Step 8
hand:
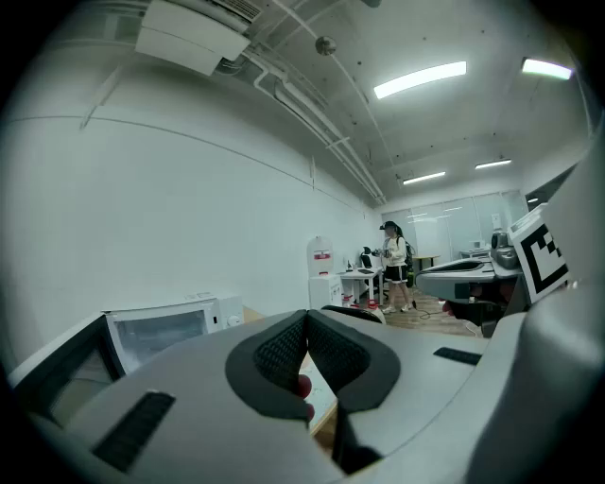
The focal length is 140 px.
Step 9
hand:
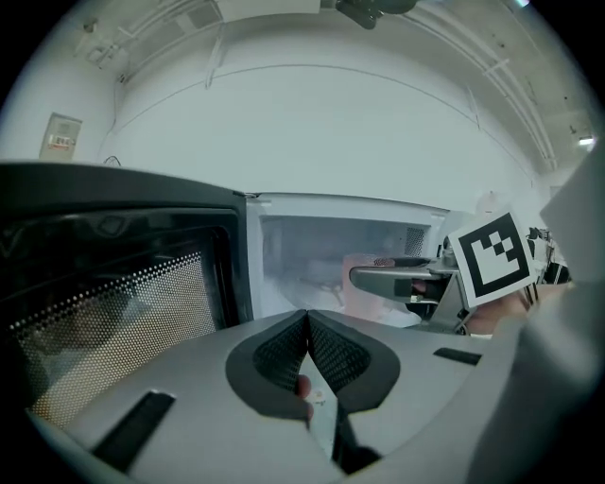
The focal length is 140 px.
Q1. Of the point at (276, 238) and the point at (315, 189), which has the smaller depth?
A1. The point at (315, 189), by the look of it.

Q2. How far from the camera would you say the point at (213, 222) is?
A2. It's roughly 11.6 centimetres from the lens.

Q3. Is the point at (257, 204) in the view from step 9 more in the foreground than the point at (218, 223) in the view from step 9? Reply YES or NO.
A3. NO

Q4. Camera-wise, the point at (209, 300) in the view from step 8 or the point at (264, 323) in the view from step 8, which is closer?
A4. The point at (264, 323) in the view from step 8 is closer.

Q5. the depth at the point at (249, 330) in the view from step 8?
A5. 7.4 centimetres.

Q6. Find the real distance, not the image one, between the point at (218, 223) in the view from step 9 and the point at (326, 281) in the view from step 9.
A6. It's about 31.4 centimetres.

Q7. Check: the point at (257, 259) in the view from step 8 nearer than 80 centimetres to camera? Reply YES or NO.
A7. NO

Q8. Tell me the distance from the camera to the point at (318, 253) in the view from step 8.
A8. It's about 168.5 centimetres away.

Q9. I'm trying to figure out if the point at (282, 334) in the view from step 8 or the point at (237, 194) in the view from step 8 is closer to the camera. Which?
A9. The closer one is the point at (282, 334) in the view from step 8.

